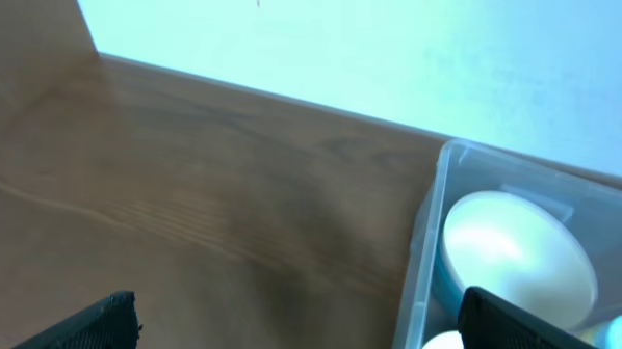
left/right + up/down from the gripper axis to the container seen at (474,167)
The alignment correction needed for the container seen at (474,167) in the tool frame is 9.5 inches right and 3.9 inches down.

